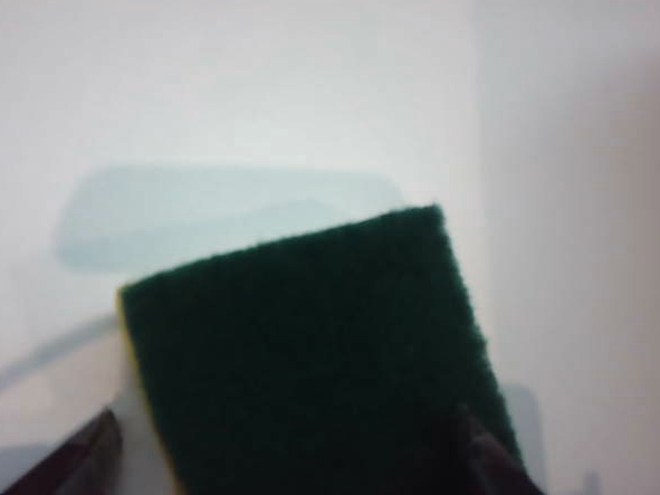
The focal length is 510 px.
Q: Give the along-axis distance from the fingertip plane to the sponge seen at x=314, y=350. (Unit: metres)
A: 0.009 metres from the fingertips.
